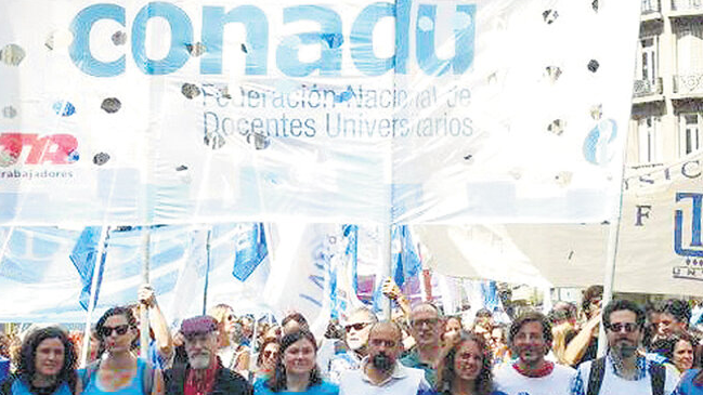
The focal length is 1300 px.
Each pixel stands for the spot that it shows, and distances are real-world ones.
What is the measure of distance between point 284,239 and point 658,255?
4.74m

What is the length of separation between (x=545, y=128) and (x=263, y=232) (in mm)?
7625

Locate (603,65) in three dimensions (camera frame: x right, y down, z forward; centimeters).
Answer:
(155, -81, 793)

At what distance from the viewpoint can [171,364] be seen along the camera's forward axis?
25.0 feet

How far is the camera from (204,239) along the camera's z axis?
13.8 metres

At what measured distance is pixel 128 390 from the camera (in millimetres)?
6722

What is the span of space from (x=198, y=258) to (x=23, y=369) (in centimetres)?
666

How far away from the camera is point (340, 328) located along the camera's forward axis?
1494cm

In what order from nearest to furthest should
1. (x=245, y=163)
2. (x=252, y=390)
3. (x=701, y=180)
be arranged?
(x=252, y=390), (x=245, y=163), (x=701, y=180)

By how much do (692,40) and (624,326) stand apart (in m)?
43.4

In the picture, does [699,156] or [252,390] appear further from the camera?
[699,156]

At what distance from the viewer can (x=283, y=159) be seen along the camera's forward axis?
315 inches

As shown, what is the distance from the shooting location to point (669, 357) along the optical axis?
867 centimetres

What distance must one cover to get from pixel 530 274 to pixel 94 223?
6508 mm

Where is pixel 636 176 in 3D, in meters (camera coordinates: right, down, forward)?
(2.79, -0.20, 12.65)

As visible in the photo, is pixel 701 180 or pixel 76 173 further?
pixel 701 180

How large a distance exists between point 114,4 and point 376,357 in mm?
3011

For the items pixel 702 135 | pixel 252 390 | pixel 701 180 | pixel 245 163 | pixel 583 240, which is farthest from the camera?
pixel 702 135

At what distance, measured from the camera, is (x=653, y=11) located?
1914 inches

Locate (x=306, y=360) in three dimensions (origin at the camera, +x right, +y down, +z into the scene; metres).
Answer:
(-0.23, 0.82, 6.56)

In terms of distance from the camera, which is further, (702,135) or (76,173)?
(702,135)

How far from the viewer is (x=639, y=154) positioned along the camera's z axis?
1941 inches

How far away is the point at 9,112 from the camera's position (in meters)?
7.97
